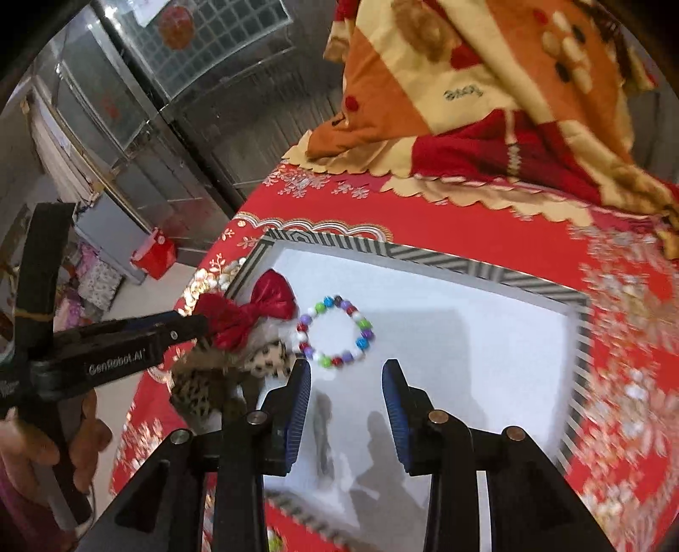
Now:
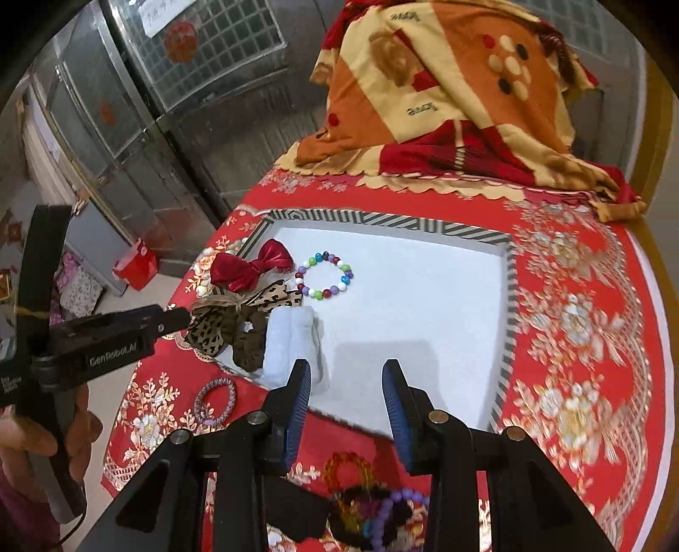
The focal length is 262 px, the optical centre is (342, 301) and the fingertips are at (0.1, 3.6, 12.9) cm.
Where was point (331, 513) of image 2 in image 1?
out of view
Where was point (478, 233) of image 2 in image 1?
[546, 288]
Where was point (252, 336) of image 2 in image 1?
[243, 405]
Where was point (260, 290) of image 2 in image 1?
[252, 350]
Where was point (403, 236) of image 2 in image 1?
[445, 278]
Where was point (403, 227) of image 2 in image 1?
[445, 268]
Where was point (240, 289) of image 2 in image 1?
[226, 347]
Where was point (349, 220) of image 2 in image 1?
[371, 250]
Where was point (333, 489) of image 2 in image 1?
out of view
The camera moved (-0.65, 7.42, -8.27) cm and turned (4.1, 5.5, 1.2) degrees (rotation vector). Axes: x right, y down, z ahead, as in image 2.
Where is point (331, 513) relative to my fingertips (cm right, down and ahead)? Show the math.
Match in image 1: out of view, so can't triangulate
Depth by eye ≈ 16.3 cm
Right of the camera ≈ -0.9 cm
Down from the camera ≈ 17.4 cm
Offset = (right, down, depth) - fingertips = (-0.9, 17.4, 16.3) - (0.1, 3.6, 12.9) = (-1.0, 13.8, 3.4) cm
Would the fingertips close on that exact spot? no
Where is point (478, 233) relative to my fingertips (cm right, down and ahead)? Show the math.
Match in image 1: (546, 288)
Lens distortion: too large to triangulate
Depth by eye ≈ 25.6 cm
Right of the camera ≈ 15.2 cm
Down from the camera ≈ -7.5 cm
Offset = (right, down, depth) - fingertips = (15.2, -7.5, 25.6) - (0.1, 3.6, 12.9) = (15.1, -11.1, 12.7) cm
Would the fingertips close on that exact spot? no
